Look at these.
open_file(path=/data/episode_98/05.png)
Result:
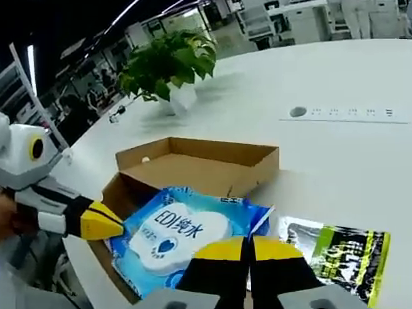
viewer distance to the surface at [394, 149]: 0.244 m
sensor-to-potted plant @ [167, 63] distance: 0.627 m
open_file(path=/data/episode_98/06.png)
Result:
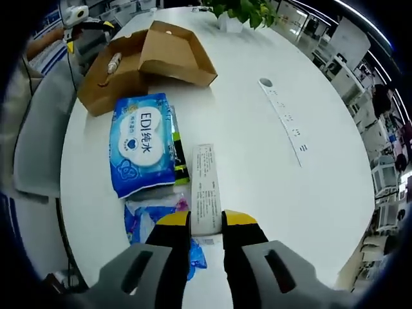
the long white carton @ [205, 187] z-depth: 0.134 m
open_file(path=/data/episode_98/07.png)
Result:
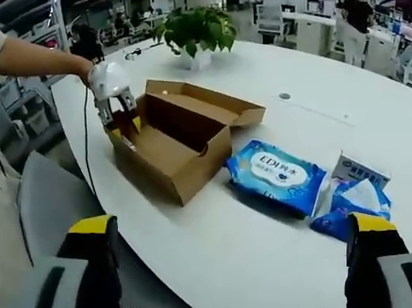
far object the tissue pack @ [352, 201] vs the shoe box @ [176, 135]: The shoe box
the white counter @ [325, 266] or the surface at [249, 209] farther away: The surface at [249, 209]
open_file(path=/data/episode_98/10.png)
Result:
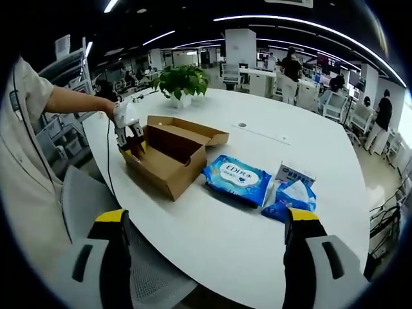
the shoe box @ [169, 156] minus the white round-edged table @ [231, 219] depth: 0.190 m
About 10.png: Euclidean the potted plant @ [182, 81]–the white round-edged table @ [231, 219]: 0.751 m
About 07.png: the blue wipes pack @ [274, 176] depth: 0.327 m
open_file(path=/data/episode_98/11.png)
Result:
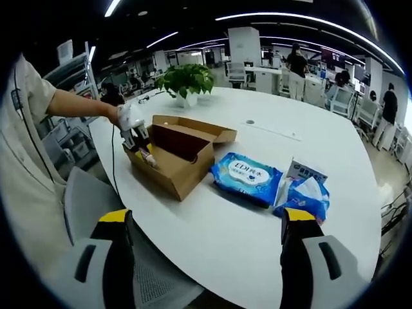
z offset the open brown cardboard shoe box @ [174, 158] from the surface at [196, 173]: 0.121 m
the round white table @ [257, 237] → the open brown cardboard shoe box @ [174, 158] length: 0.362 m
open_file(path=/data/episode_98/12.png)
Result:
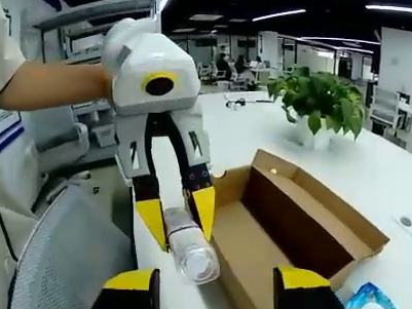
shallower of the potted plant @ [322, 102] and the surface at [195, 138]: The surface at [195, 138]
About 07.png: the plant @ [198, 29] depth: 0.686 m
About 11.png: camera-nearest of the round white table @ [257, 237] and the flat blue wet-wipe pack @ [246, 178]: The round white table
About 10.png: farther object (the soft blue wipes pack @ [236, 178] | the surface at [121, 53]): The surface at [121, 53]
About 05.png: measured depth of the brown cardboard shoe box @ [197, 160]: 0.444 m
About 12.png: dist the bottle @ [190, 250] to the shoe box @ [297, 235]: 0.267 m
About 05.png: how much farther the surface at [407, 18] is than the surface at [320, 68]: 0.518 m
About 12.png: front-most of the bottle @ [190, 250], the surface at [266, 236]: The bottle @ [190, 250]
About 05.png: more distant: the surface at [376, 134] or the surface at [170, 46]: The surface at [170, 46]
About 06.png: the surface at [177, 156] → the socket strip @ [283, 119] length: 0.257 m
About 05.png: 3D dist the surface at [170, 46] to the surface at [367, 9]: 2.452 m
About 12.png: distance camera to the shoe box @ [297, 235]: 0.326 m
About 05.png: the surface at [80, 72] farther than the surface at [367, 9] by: 3.758 m
